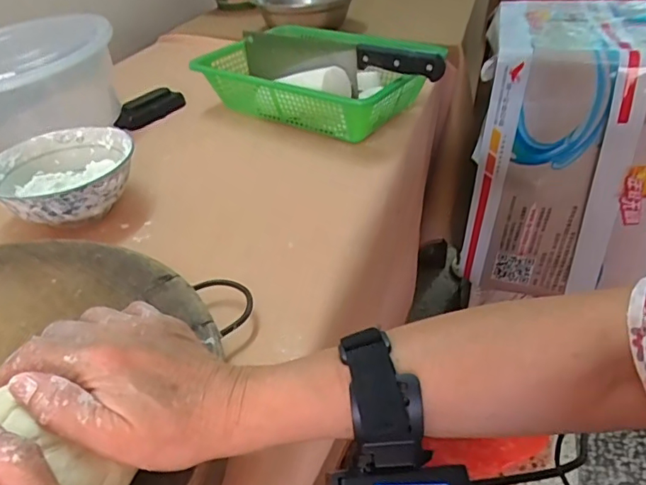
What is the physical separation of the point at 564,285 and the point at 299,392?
2.810 ft

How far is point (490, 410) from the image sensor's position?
25.7 cm

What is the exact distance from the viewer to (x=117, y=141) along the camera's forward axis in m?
0.570

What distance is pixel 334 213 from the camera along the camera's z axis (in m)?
0.582

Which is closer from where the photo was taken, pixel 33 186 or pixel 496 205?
pixel 33 186

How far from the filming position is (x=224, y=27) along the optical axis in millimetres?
1105

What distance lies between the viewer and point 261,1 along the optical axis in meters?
0.990

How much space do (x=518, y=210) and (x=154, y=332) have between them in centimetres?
77.0

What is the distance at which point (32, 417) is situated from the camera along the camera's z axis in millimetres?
235

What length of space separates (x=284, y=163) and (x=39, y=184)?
10.68 inches

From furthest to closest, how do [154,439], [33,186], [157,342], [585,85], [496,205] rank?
[496,205] > [585,85] > [33,186] > [157,342] > [154,439]

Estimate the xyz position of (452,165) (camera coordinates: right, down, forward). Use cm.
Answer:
(24.5, -14.6, 96.8)

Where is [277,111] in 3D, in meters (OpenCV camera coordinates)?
(-0.063, -0.179, 0.699)

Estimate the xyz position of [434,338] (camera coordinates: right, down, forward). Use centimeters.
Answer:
(6.0, 5.1, 27.3)

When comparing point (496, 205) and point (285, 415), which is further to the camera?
point (496, 205)

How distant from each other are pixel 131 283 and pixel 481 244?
0.736 m

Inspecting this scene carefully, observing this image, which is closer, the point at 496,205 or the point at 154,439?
the point at 154,439

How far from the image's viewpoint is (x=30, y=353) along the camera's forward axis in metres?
0.252

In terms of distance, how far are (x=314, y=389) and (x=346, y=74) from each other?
488 mm

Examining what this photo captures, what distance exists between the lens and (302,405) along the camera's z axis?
25.8 centimetres

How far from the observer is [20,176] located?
0.558 meters

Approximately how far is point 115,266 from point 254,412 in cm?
22.0

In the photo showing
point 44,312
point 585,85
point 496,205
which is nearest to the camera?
point 44,312
